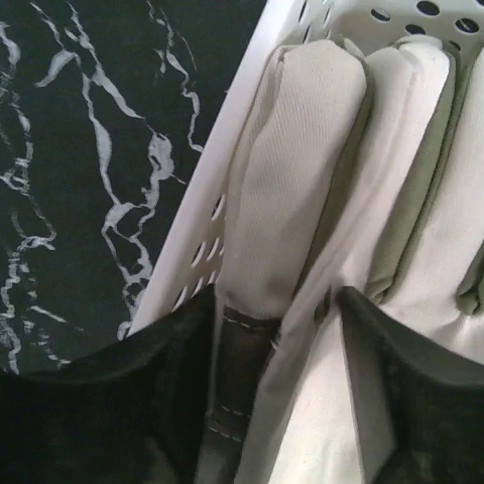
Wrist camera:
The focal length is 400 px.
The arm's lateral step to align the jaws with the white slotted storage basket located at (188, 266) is 2.6 centimetres to the left.
